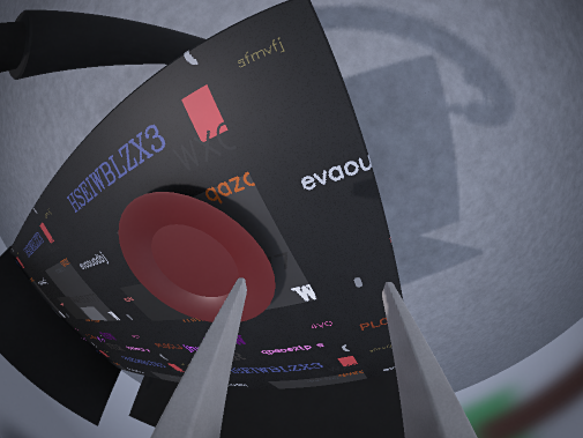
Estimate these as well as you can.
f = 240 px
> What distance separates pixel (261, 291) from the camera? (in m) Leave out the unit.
0.241
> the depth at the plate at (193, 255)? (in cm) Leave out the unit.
23.6
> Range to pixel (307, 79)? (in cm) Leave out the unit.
14.5
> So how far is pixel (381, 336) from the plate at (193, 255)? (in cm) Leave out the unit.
26.8
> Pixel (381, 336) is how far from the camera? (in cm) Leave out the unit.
30.1
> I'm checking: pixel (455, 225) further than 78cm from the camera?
Yes
